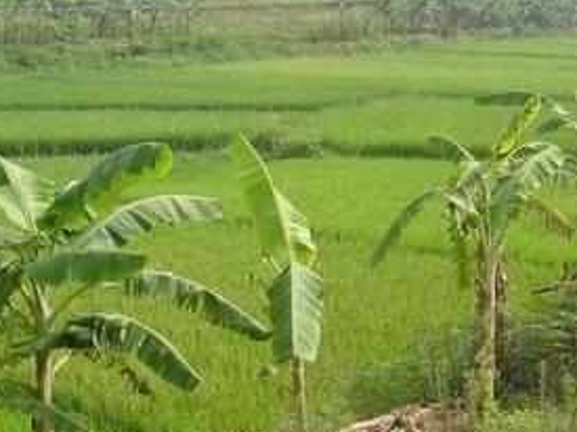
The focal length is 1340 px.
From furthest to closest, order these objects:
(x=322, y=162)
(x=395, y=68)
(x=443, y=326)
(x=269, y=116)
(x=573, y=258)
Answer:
(x=395, y=68) > (x=269, y=116) > (x=322, y=162) > (x=573, y=258) > (x=443, y=326)

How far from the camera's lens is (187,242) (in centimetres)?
1256

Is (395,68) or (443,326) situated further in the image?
(395,68)

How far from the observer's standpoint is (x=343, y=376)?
799cm

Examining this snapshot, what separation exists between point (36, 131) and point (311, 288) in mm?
14557

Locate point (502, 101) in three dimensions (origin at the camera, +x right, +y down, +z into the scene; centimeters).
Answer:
(136, -72, 883)

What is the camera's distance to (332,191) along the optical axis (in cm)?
1487

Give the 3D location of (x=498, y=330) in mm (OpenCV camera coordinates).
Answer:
(1195, 658, 7790)

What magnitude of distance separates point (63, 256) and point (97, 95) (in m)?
19.6

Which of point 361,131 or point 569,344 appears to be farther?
point 361,131

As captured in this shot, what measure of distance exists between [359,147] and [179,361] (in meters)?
13.4

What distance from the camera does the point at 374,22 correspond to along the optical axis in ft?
134

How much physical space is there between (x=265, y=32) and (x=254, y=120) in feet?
53.1

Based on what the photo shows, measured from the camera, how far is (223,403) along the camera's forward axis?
7577 mm

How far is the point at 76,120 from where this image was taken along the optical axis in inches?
818

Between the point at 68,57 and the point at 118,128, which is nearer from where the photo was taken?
the point at 118,128

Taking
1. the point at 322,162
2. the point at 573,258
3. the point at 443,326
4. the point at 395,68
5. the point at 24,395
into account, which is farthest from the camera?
the point at 395,68

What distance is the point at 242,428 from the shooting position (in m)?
7.19

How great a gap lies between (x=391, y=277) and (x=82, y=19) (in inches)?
926

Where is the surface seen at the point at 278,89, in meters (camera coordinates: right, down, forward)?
(-0.21, -2.34, 25.13)

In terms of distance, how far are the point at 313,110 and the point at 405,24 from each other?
757 inches

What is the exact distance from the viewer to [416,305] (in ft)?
32.6

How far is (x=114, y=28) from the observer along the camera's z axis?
33.6m
